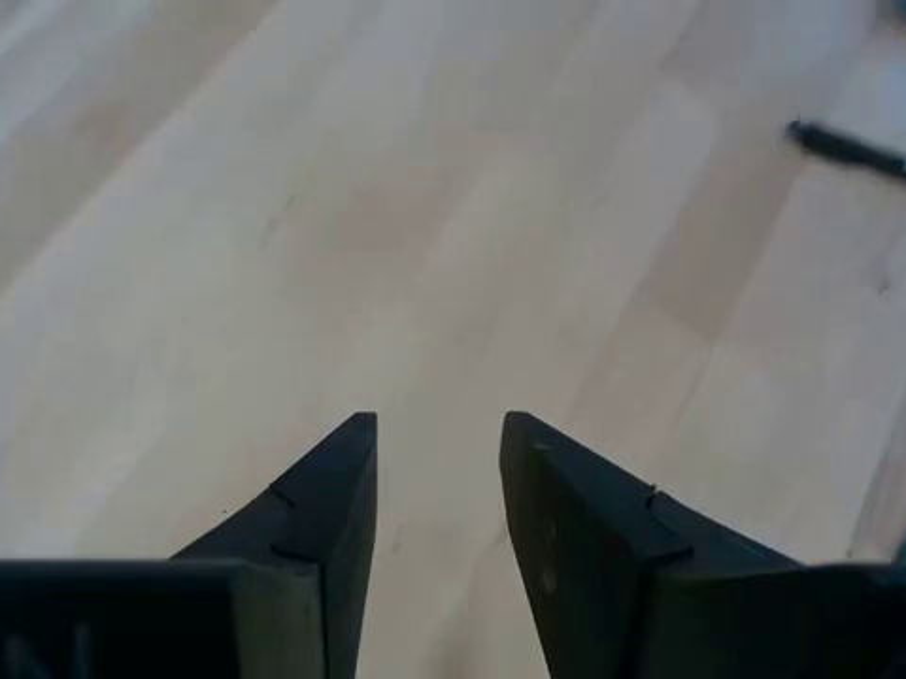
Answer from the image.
Prompt: How far ahead, along the approach direction, is the black pen from the gripper fingers? (Unit: mm) Roughly is fine. Spell it out.
Response: Two hundred fifty-six millimetres.

Prompt: vertical gripper-frame offset to the black pen? (Unit: mm) Roughly is fine. Spell it out.
Response: Up forty-six millimetres.

Prompt: What's the horizontal offset of the black pen from the tool tip in this view? (Unit: mm) Roughly is fine. Spell it out.
Response: Right two hundred thirty-seven millimetres.

